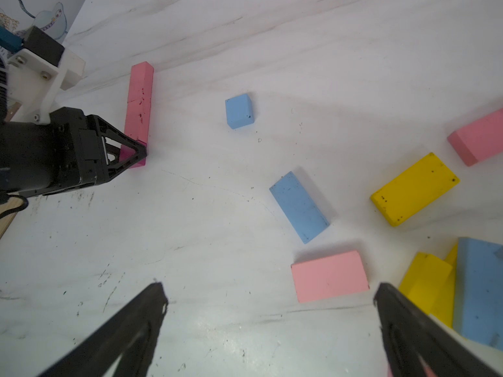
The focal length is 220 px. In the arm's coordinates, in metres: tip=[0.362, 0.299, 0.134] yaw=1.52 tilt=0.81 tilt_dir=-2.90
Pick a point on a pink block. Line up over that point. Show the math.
Pink block: pixel (329, 276)
Spot straight below the gripper: (304, 273)
Offset right in the image ≈ 0.022 m
Offset up in the image ≈ -0.002 m
Image right, in the arm's axes = (cos(yaw), sin(yaw)) = (cos(1.52), sin(1.52)) = (0.051, 0.999)
Image up, in the arm's axes = (-sin(yaw), cos(yaw)) = (-0.999, 0.051)
Move = offset right * image right + offset up * image up = 0.022 * (0.051, 0.999) + (-0.002) * (-0.999, 0.051) = (0.003, 0.022) m
Target = tip + move = (0.362, 0.299) + (0.003, 0.022) = (0.365, 0.321) m
Distance to move = sqrt(0.003^2 + 0.022^2) = 0.022 m
Lined up before moving (within 0.02 m)? 0.022 >= 0.02, so no
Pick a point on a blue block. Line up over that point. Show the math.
Blue block: pixel (487, 291)
Spot straight below the gripper: (304, 273)
Offset right in the image ≈ 0.122 m
Offset up in the image ≈ -0.005 m
Image right, in the arm's axes = (cos(yaw), sin(yaw)) = (cos(1.52), sin(1.52)) = (0.051, 0.999)
Image up, in the arm's axes = (-sin(yaw), cos(yaw)) = (-0.999, 0.051)
Move = offset right * image right + offset up * image up = 0.122 * (0.051, 0.999) + (-0.005) * (-0.999, 0.051) = (0.011, 0.122) m
Target = tip + move = (0.362, 0.299) + (0.011, 0.122) = (0.373, 0.421) m
Distance to move = sqrt(0.011^2 + 0.122^2) = 0.122 m
Lined up before moving (within 0.02 m)? 0.122 >= 0.02, so no
